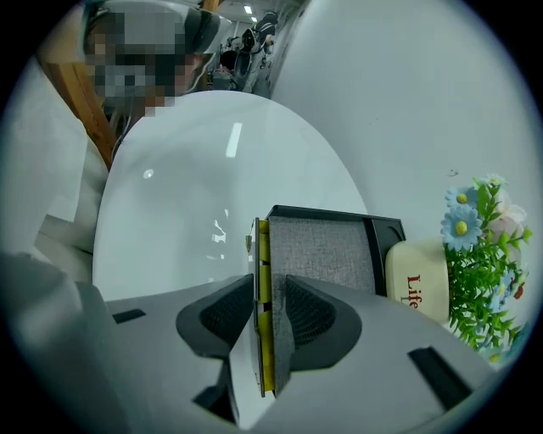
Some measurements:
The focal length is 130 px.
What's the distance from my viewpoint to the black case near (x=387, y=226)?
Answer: I'd estimate 16.2 cm.
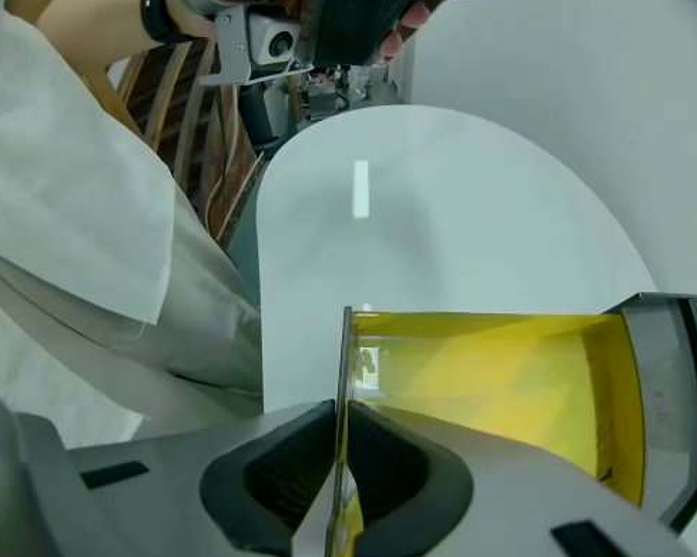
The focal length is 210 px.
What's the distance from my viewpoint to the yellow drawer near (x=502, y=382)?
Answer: I'd estimate 13.6 cm.
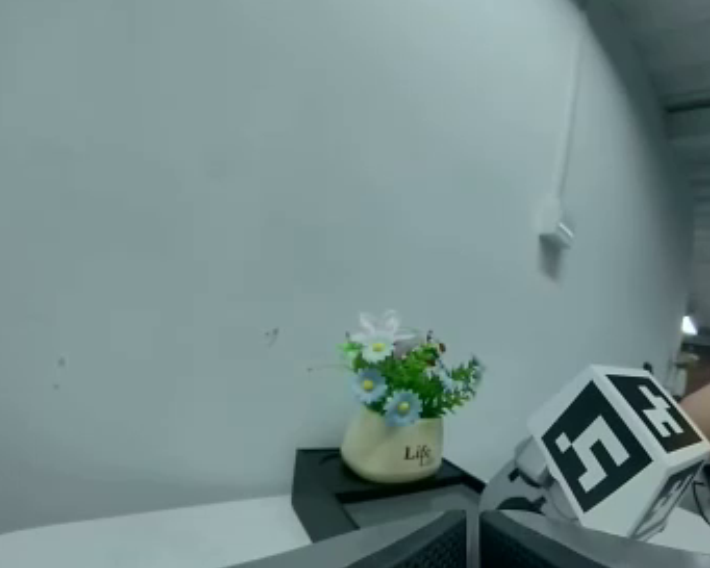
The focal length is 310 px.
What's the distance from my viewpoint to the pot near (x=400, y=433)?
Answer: I'd estimate 31.2 cm.
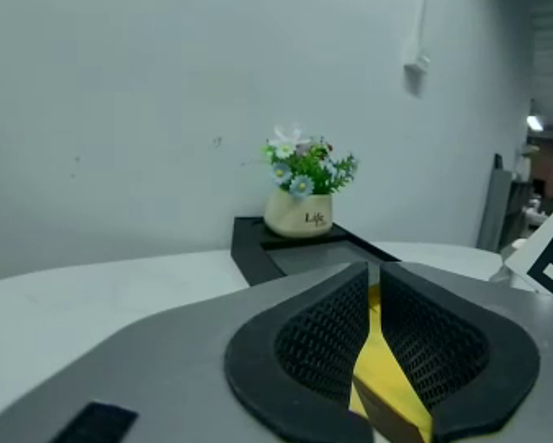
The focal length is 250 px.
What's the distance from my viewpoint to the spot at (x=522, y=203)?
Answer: I'd estimate 129.3 cm.
